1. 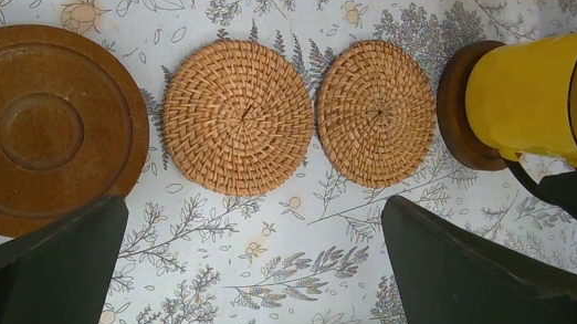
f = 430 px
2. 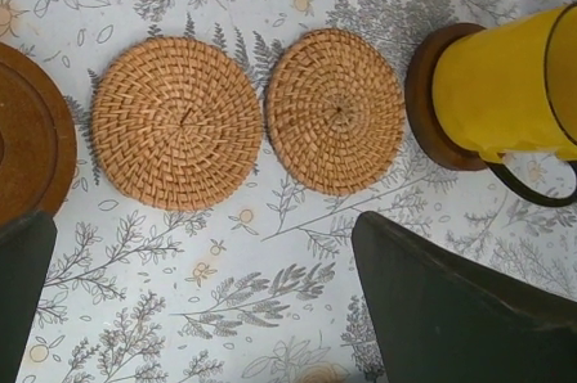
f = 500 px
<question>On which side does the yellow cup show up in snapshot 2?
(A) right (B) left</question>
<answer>(A)</answer>
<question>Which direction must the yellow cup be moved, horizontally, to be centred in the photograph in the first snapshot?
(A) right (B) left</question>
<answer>(B)</answer>
